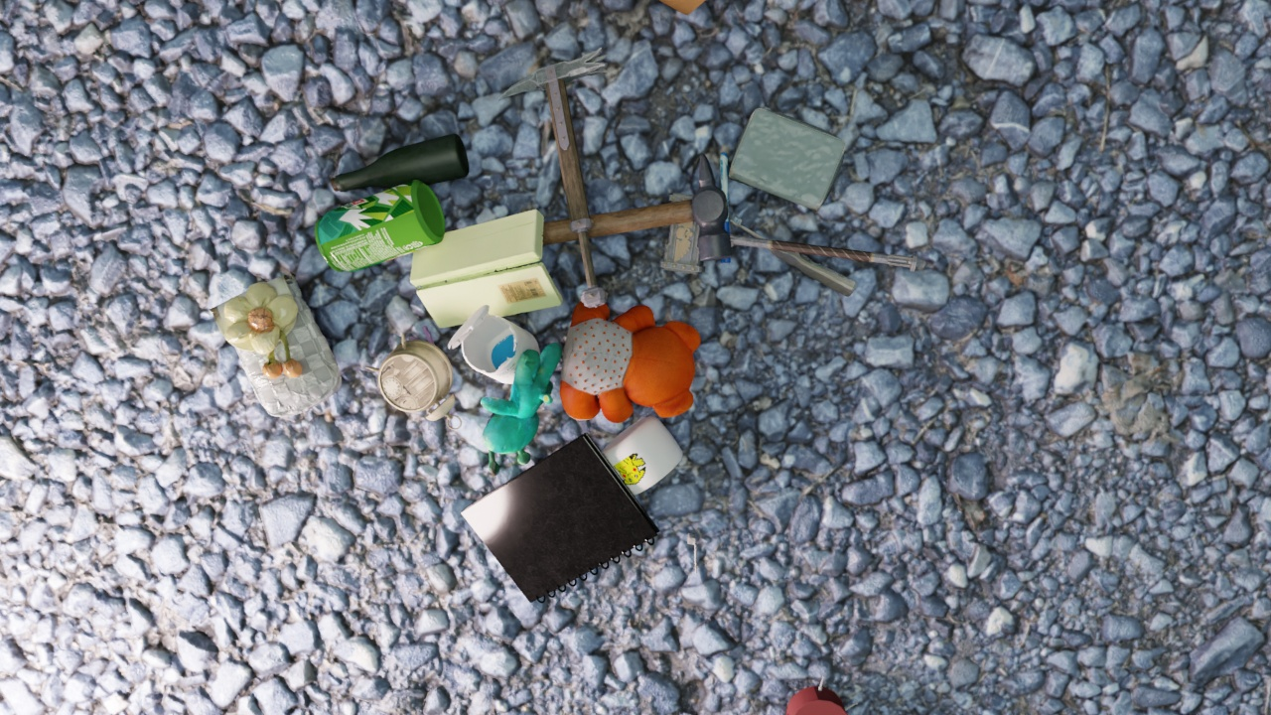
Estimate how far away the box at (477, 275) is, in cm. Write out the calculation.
Opposite edges: (409, 279), (543, 247)
True span ≈ 17.4 cm
Span in the image = √((543 − 409)² + (279 − 247)²) = 138 px
Focal length ≈ 910 px
Depth = focal length × true span / span in the image = 910 × 17.4 / 138 = 114.7 cm
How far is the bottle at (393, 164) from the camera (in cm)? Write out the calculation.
Opposite edges: (331, 180), (467, 156)
True span ≈ 17.7 cm
Span in the image = √((467 − 331)² + (180 − 156)²) = 138 px
Depth = focal length × true span / span in the image = 910 × 17.7 / 138 = 116.7 cm
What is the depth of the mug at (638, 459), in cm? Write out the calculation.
Opposite edges: (618, 474), (671, 434)
True span ≈ 8.7 cm
Span in the image = √((671 − 618)² + (474 − 434)²) = 66 px
Depth = focal length × true span / span in the image = 910 × 8.7 / 66 = 120.0 cm
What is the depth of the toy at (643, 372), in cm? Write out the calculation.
Opposite edges: (562, 362), (695, 362)
True span ≈ 17.2 cm
Span in the image = 695 − 562 = 133 px
Depth = focal length × true span / span in the image = 910 × 17.2 / 133 = 117.7 cm
